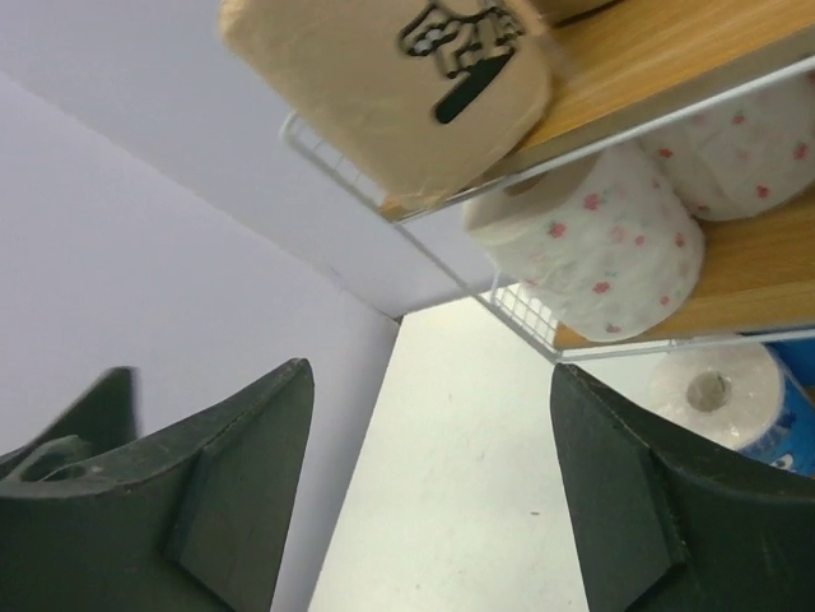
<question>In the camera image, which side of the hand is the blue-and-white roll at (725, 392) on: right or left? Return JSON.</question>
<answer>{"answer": "right"}</answer>
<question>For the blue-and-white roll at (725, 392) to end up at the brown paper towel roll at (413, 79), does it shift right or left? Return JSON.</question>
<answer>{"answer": "left"}</answer>
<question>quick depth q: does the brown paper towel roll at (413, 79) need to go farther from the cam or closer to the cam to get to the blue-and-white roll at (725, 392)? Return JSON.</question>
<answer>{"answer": "farther"}</answer>
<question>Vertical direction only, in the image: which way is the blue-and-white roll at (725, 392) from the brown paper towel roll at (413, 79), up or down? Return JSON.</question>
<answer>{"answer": "down"}</answer>
